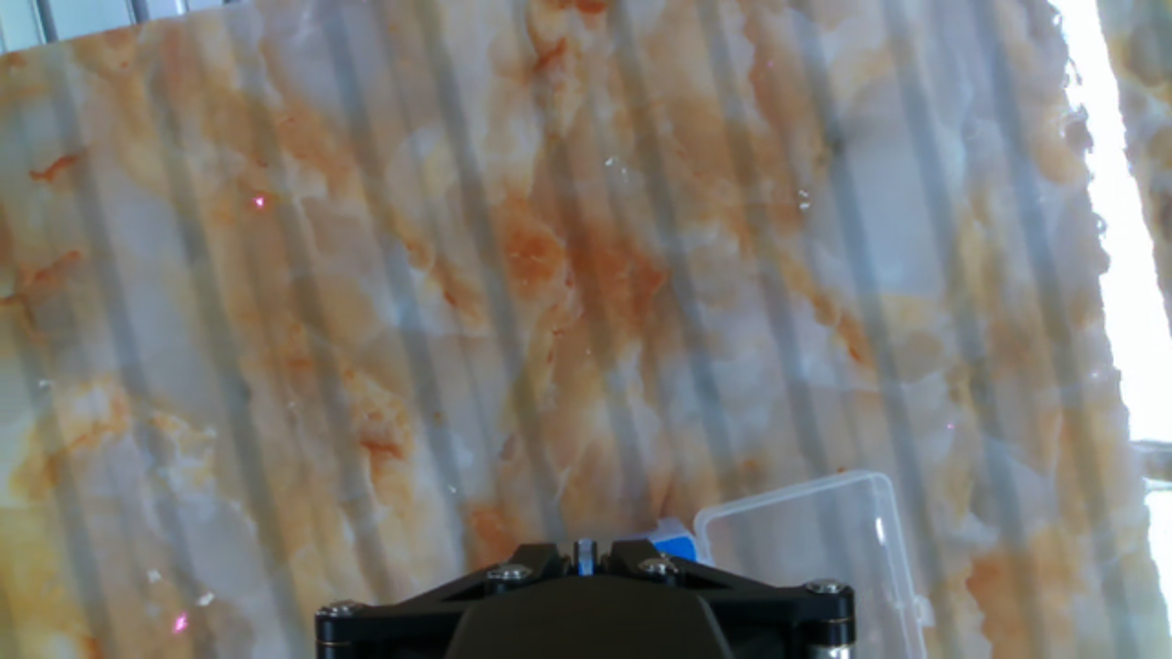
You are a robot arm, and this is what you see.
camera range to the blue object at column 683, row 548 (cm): 33.6
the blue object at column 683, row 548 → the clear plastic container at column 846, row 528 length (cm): 8.5
